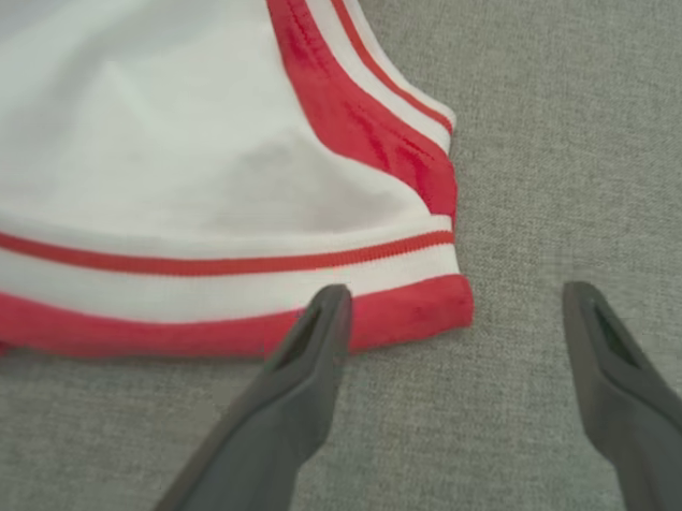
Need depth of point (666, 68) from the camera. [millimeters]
174 millimeters
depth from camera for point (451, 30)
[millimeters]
182 millimeters
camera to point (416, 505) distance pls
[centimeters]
12.3 centimeters
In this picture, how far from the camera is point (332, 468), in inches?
5.0 inches
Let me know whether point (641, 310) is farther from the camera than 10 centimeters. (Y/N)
Y
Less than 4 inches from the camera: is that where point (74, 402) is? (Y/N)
N
